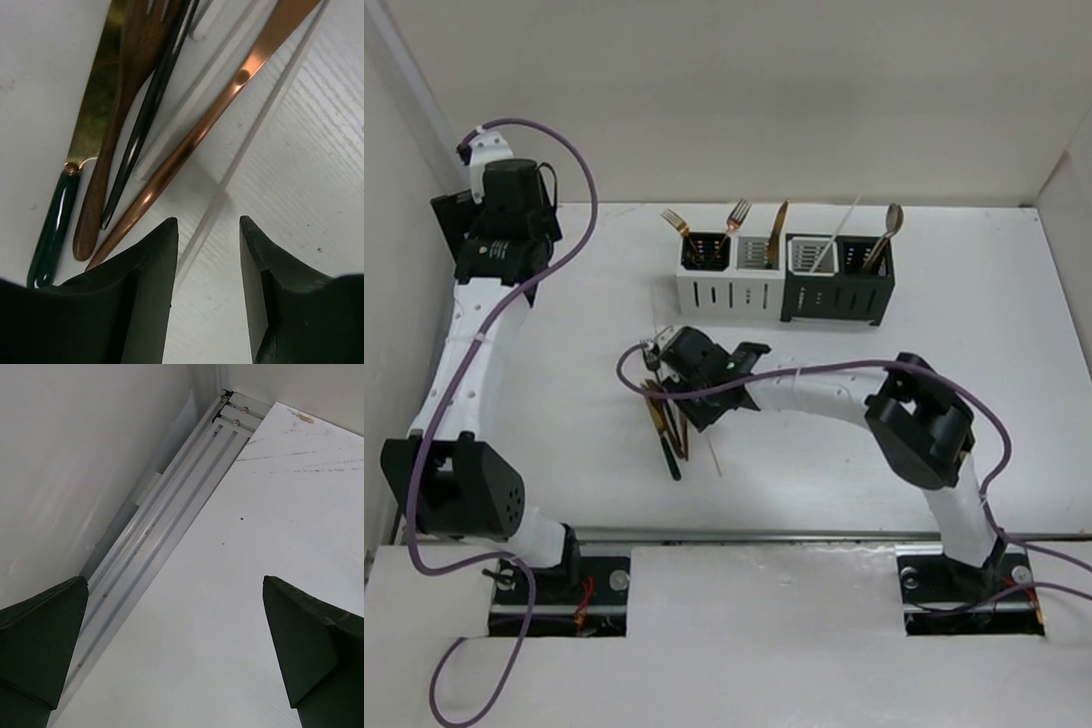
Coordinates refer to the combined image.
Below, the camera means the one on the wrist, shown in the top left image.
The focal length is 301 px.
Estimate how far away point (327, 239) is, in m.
0.17
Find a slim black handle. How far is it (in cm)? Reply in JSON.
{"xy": [145, 113], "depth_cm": 14.6}
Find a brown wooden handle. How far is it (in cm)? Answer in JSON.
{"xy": [108, 167], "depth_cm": 15.6}
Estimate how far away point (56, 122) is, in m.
0.15
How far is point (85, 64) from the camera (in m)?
0.14
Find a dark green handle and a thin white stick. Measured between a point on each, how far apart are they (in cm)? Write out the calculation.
Dark green handle: at (58, 212), depth: about 16.2 cm
Thin white stick: at (222, 187), depth: about 16.2 cm
Offset in the image plane: about 9.0 cm
Depth offset = 16.2 - 16.2 = 0.0 cm
Distance = sqrt(offset in the image plane^2 + depth offset^2) = sqrt(9.0^2 + 0.0^2) = 9.0 cm
